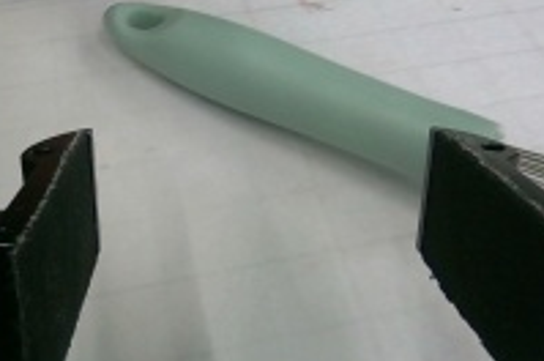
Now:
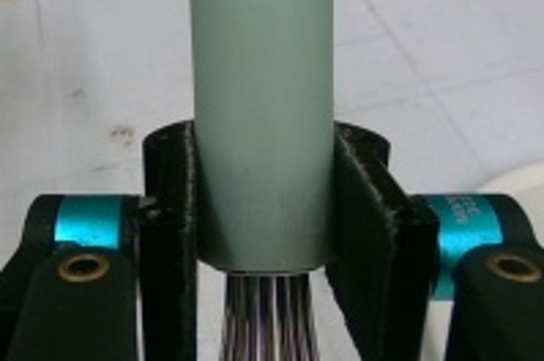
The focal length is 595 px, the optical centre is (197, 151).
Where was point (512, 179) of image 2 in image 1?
out of view
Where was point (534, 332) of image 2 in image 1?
on the gripper
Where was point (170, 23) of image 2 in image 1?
out of view
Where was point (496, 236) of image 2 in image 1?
on the gripper
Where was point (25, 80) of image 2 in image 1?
out of view
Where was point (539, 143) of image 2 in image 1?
out of view
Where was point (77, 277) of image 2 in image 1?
on the gripper
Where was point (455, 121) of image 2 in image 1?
out of view
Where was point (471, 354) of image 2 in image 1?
on the gripper
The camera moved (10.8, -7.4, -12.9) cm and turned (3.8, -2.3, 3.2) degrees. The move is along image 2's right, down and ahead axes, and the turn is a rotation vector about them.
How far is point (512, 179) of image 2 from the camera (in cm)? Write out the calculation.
Match in image 1: out of view, so can't triangulate
Depth by eye: about 32.4 cm
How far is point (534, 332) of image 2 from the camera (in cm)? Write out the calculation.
Match in image 1: it moves with the camera, so can't triangulate
Depth by eye: about 5.8 cm
